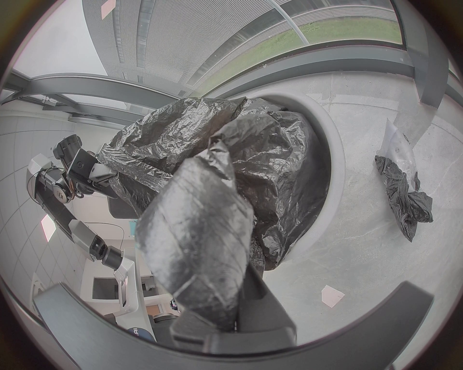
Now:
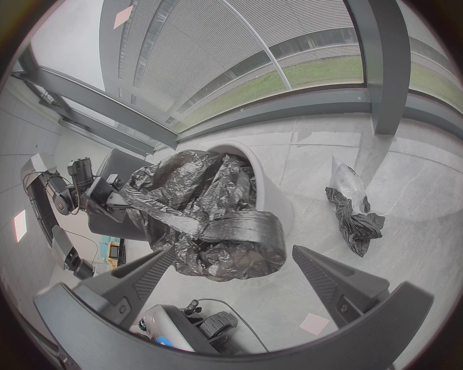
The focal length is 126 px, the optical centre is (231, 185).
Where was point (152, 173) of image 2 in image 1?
moved
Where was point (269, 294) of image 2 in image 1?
[305, 272]
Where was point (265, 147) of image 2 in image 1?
hidden
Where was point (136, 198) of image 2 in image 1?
moved
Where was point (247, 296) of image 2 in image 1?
[280, 272]
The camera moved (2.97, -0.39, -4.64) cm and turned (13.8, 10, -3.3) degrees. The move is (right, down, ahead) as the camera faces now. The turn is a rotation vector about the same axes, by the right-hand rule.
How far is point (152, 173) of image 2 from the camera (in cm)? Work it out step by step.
Match in image 1: it moved, so can't triangulate
Depth ≈ 20.3 cm
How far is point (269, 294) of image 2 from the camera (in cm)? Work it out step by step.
Match in image 1: (305, 272)
Lens distortion: too large to triangulate
Depth ≈ 27.5 cm
